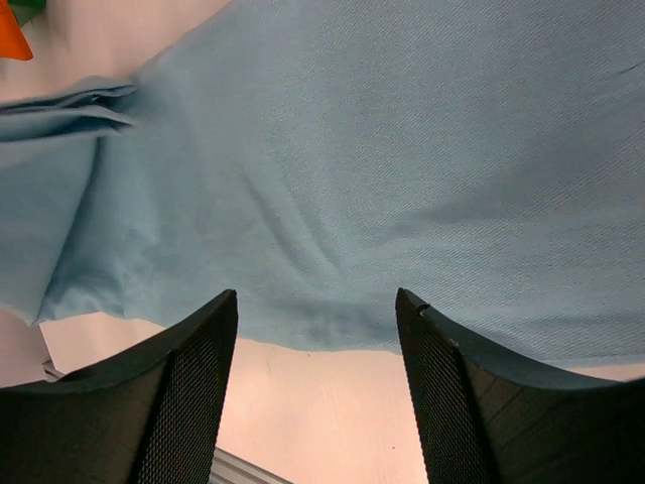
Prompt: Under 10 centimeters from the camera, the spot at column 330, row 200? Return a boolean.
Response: False

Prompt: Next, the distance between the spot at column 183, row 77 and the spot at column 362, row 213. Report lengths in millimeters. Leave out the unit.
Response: 182

